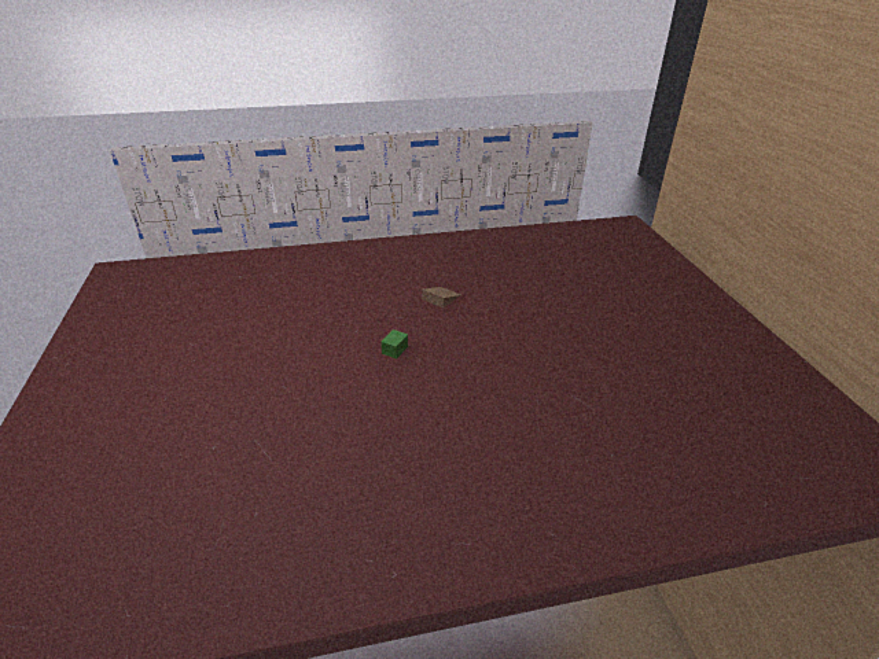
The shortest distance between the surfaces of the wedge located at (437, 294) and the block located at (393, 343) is 11.0 centimeters.
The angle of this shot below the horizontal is 36°.
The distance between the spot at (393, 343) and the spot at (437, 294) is 14.5 centimeters.
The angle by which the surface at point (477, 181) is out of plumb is 0°.
